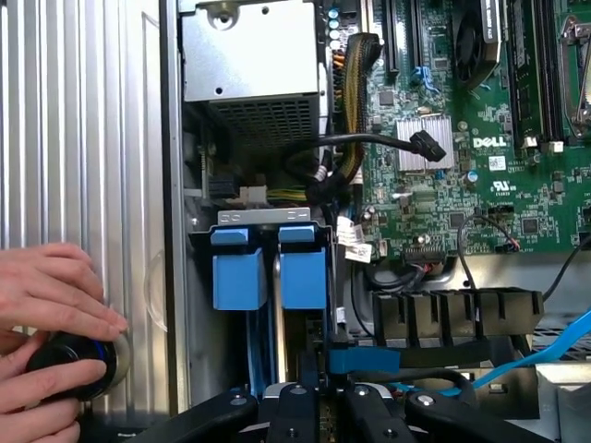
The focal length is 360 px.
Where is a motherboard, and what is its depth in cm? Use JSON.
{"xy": [515, 165], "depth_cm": 30.0}
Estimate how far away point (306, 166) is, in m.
0.308
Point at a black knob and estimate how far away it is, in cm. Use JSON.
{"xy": [65, 348], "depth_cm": 28.9}
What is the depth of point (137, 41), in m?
0.354
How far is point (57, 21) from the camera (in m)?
0.361
